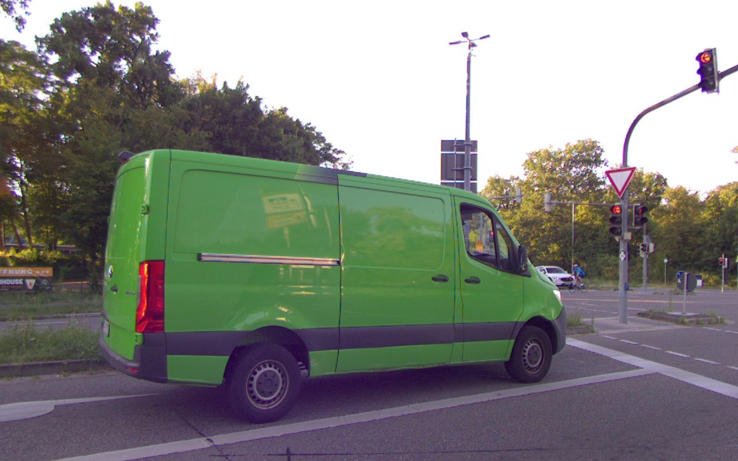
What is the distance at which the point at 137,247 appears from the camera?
4.30 meters

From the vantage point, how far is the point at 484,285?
652 cm

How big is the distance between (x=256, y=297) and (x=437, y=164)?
96.2 feet

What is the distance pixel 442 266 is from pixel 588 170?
255 ft

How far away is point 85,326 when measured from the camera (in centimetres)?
788

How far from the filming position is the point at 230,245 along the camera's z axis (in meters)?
4.70

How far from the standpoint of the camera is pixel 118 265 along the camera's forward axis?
175 inches

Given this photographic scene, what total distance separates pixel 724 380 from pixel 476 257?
11.3 ft

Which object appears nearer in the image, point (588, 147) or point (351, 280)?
point (351, 280)

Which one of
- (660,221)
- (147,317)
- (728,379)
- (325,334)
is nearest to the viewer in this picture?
(147,317)

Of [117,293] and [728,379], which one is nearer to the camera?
[117,293]

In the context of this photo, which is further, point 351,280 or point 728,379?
point 728,379

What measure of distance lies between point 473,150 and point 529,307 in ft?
90.0

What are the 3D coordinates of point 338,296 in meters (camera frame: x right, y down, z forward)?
(-0.30, 0.62, 5.29)

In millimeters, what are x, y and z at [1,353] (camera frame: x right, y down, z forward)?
(-4591, 1469, 6422)

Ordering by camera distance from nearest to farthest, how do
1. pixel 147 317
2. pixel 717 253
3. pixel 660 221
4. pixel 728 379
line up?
pixel 147 317, pixel 728 379, pixel 717 253, pixel 660 221

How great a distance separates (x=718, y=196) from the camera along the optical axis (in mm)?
71613

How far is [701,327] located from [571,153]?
234 feet

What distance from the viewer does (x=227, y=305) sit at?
15.1ft

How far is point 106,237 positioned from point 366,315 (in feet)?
8.53

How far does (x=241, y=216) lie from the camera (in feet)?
15.7

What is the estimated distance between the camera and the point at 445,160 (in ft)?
109

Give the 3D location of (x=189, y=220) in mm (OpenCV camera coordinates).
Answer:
(-1523, -83, 4524)
